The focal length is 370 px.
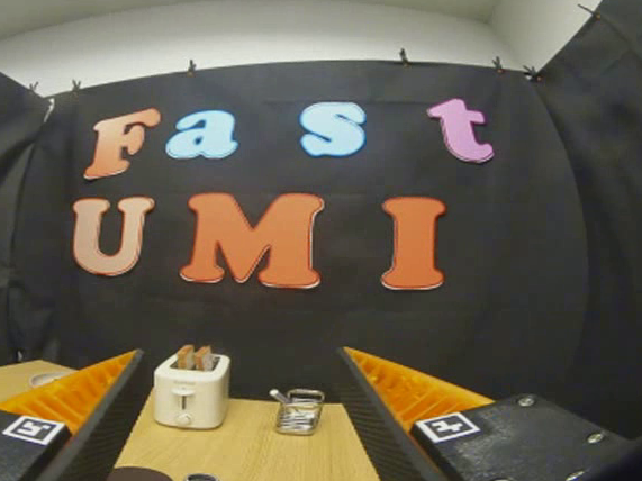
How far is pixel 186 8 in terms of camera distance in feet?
4.444

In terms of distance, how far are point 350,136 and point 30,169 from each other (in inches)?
42.49

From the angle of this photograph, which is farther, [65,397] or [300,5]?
[300,5]

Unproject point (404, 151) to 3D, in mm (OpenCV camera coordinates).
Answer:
(250, -288, 1022)

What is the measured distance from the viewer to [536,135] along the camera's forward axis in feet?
3.398

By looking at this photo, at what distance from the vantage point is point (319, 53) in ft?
4.513

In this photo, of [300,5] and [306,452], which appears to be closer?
[306,452]

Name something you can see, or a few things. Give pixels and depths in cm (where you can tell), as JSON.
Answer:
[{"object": "wooden table", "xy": [278, 466], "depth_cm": 51.3}, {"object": "white toaster", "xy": [190, 390], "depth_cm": 58.3}, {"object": "small glass container", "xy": [300, 411]}]

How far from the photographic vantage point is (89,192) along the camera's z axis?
39.52 inches

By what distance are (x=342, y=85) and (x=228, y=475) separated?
1.166 m

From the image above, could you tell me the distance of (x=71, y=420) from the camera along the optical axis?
7.6cm

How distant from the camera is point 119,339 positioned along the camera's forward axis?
3.045ft

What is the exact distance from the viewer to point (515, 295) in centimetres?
95.7

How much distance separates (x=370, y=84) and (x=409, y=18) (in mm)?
909

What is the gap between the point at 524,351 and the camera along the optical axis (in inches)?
36.47

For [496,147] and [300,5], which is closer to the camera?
[496,147]

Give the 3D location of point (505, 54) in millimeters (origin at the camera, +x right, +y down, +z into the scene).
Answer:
(1063, -1079, 1544)

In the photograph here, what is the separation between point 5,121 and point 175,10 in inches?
41.17
